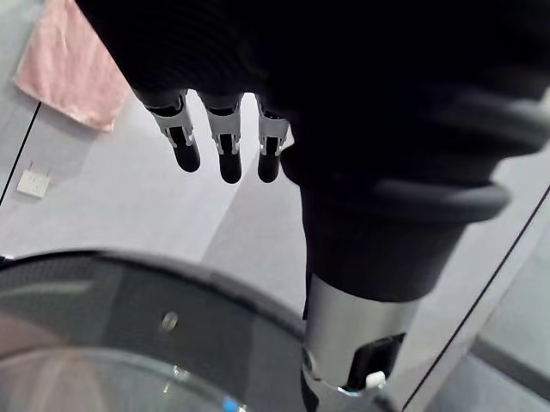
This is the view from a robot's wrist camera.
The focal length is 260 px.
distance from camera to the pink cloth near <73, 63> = 82.7 cm
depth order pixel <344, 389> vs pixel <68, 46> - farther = pixel <68, 46>
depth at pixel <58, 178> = 93.0 cm
